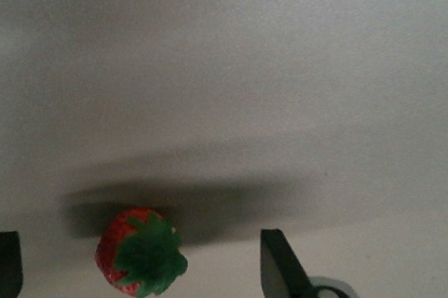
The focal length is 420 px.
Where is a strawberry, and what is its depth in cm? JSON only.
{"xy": [138, 258], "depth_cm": 14.8}
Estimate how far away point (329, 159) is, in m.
0.159
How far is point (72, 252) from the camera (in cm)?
16.9
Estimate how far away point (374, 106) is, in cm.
15.2
